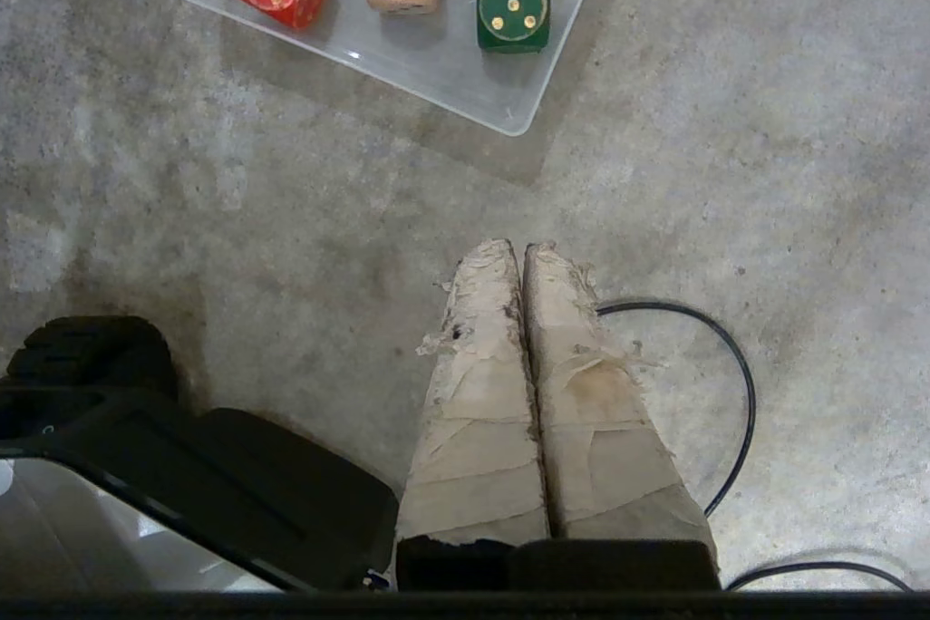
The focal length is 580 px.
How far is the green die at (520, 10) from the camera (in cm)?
39.2
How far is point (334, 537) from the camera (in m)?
0.359
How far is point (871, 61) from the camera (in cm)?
43.0
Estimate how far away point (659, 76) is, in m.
0.441
